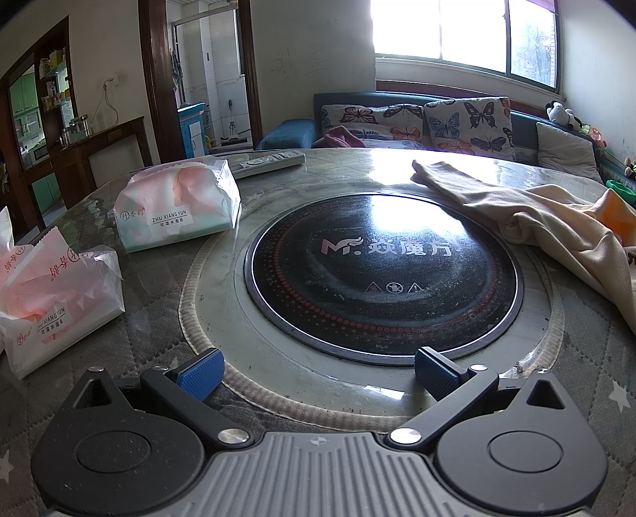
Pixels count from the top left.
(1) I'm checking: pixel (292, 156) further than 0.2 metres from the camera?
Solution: Yes.
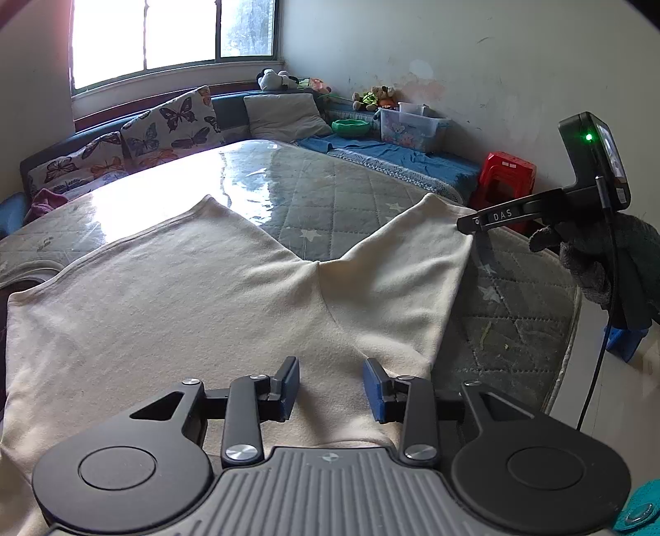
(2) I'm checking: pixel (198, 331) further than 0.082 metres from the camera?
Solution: Yes.
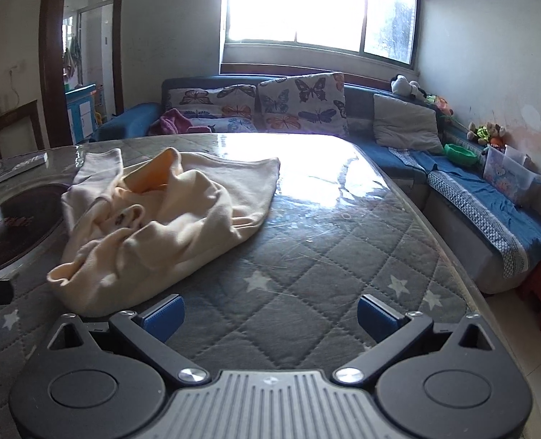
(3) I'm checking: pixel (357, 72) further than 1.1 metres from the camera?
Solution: Yes.
